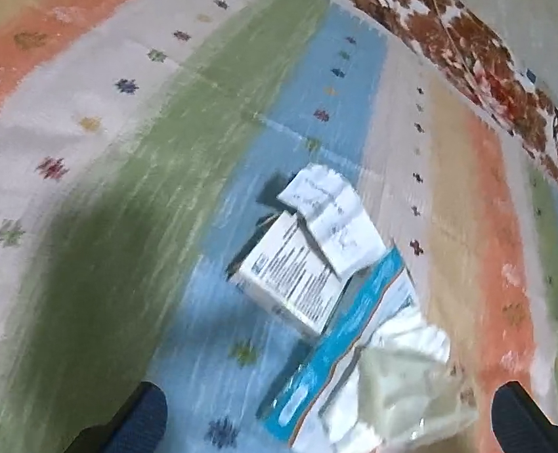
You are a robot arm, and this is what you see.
Nearer to camera: the point at (x=436, y=313), or the point at (x=187, y=442)?
The point at (x=187, y=442) is nearer.
Not the pixel distance, the real one: how far is the point at (x=512, y=376) from the point at (x=488, y=100)?
They're about 680 millimetres apart.
The point at (x=488, y=100) vs the point at (x=43, y=429), which is nearer the lens?
Going with the point at (x=43, y=429).
What's the spatial distance between the point at (x=512, y=427) and the point at (x=443, y=174)?
About 498 millimetres apart.
